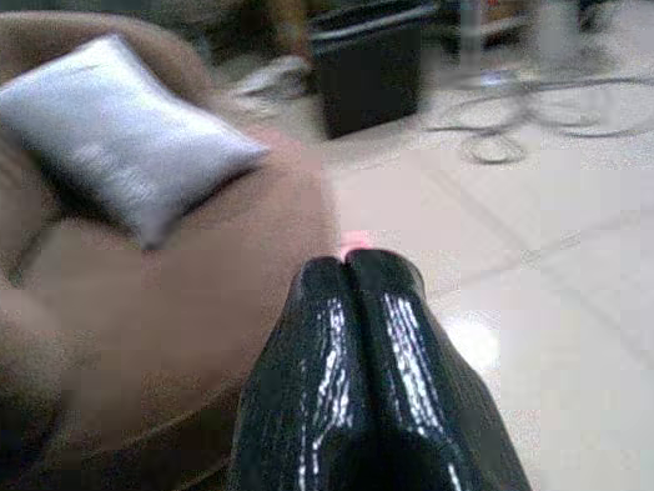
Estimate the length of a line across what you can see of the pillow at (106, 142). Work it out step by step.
True size ~ 24.1 cm
Edges: (72, 184), (158, 80)
Size in pixels = sqrt((158 - 72)**2 + (184 - 80)**2) = 135 px
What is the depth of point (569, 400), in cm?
89.8
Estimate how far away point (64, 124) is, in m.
0.839
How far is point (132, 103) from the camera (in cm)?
85.0
